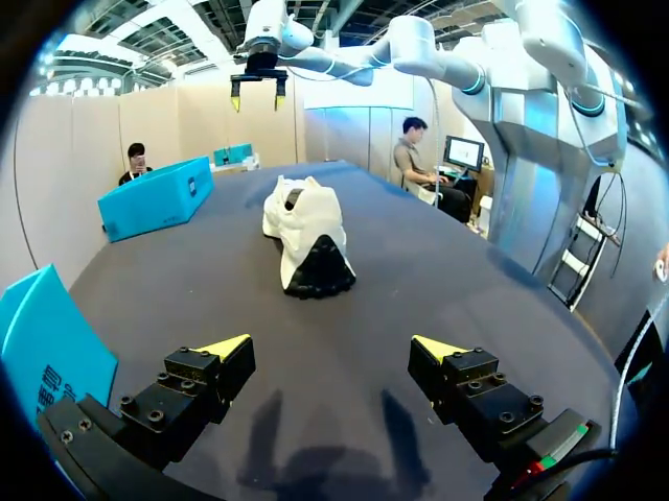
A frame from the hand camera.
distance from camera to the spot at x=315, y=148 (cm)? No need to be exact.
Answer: Approximately 225 cm.
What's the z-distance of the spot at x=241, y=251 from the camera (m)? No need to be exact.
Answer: The camera is 0.35 m from the spot at x=241, y=251.
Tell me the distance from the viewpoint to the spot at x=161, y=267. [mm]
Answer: The depth is 308 mm.
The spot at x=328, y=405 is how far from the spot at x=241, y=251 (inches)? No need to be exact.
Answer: ~11 in
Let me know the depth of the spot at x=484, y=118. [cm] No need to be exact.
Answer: That's 46 cm.
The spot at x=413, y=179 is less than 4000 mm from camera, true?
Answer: Yes
